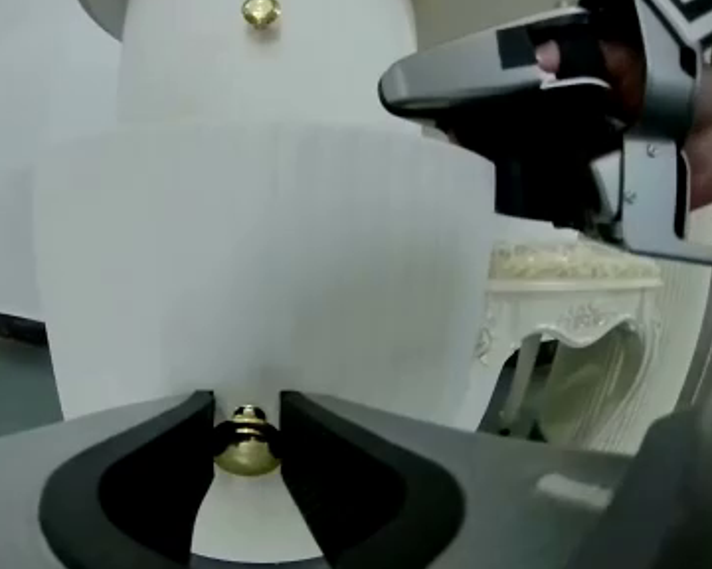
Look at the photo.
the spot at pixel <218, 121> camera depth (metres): 0.169
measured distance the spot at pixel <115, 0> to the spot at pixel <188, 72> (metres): 0.249
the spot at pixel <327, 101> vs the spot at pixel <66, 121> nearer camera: spot at pixel <327, 101>
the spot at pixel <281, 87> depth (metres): 0.177
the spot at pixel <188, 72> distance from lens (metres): 0.157
